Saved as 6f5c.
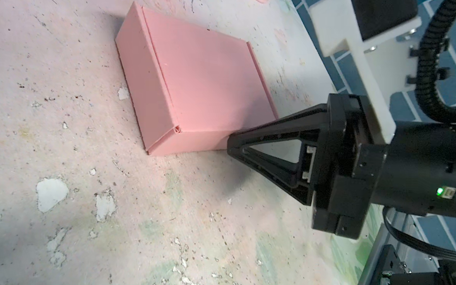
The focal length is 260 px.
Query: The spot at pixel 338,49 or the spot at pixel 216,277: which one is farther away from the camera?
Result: spot at pixel 216,277
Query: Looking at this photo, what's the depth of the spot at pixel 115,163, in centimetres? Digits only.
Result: 18.4
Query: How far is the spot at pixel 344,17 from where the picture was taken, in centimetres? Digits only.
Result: 17.6
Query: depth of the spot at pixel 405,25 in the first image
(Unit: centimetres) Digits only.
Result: 17.1
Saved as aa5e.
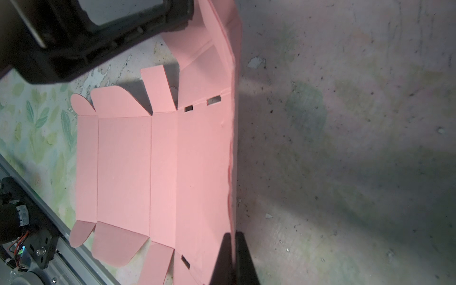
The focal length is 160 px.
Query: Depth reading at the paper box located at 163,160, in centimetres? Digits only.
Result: 18.3
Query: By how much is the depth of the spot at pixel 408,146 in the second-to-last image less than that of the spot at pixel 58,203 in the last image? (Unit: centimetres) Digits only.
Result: 8.2
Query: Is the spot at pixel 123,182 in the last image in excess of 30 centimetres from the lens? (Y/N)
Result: N
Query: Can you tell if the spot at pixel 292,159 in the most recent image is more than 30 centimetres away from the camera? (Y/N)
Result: N
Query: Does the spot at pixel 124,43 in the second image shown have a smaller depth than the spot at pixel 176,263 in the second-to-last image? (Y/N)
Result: Y
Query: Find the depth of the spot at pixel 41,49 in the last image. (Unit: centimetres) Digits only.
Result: 7.0
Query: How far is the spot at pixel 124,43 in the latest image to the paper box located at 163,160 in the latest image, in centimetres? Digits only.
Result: 11.9
